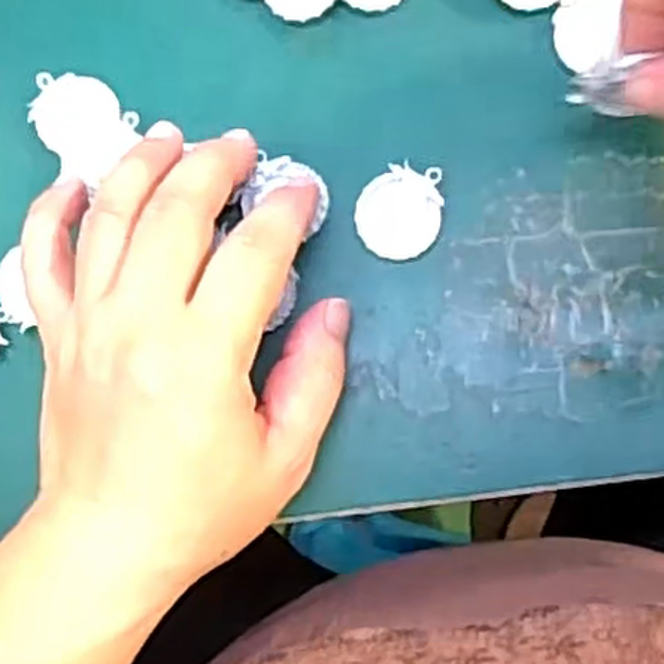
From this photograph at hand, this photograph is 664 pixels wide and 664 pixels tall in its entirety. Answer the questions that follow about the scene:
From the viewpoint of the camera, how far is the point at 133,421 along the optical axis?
25.6cm

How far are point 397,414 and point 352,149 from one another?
3.45 inches

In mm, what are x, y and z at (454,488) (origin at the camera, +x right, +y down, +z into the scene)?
(39, 50, 302)

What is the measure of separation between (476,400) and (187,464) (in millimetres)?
98

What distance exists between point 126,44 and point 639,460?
0.715 feet

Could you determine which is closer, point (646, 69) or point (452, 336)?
point (646, 69)

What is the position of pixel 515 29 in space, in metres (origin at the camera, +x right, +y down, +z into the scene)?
(0.059, -0.097, 0.319)

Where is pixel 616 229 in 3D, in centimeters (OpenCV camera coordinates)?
(9.0, -3.2, 30.9)

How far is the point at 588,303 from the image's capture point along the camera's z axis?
30.5 cm

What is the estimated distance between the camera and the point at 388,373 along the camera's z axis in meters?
0.306

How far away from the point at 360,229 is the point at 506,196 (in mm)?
48

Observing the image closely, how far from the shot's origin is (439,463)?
0.303 meters

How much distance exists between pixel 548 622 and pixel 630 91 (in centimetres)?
14.8

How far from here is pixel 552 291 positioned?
307 mm

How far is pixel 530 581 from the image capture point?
1.118ft

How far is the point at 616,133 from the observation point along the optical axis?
1.023ft

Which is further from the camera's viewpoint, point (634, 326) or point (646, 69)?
point (634, 326)

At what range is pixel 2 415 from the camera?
12.22 inches

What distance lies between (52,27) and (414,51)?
0.408ft

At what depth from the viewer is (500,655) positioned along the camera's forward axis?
233 mm
